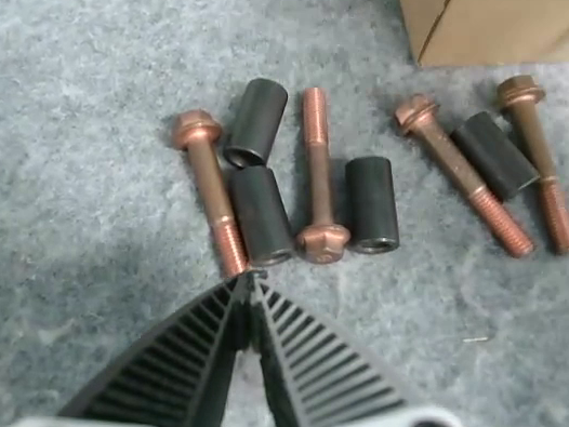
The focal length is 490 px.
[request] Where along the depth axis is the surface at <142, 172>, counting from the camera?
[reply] about 194 mm
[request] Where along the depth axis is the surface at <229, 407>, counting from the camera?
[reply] about 164 mm
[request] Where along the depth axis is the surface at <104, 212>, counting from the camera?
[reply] about 187 mm
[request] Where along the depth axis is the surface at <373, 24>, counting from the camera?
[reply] about 226 mm
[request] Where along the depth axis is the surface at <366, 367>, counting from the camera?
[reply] about 89 mm
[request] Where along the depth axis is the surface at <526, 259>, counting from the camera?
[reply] about 188 mm
